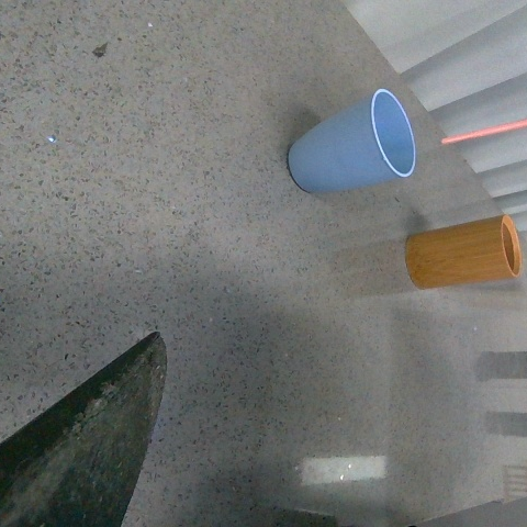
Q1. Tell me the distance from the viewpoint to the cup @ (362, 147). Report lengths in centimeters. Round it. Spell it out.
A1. thirty-six centimetres

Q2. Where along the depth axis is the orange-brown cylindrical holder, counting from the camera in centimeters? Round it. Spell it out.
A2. fifty-three centimetres

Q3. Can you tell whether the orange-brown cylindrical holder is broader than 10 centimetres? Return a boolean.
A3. false

